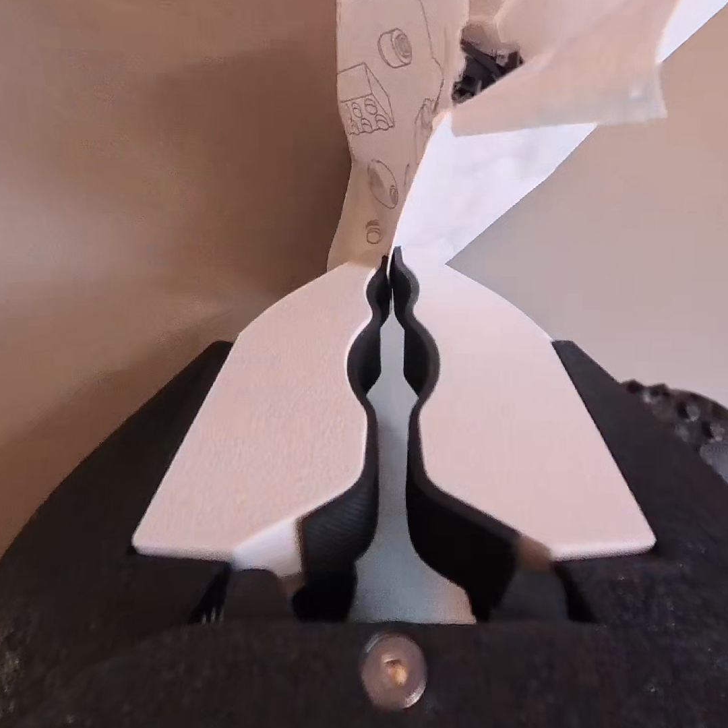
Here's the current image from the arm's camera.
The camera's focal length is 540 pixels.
Q: Need depth of the table at column 28, row 168 from the camera.
A: 0.165 m
Q: Along the viewing direction, how far away is the surface at column 655, row 125?
A: 0.204 m
Q: Can you tell if the surface at column 393, row 692 is more than 0.03 m away from the camera?
A: Yes
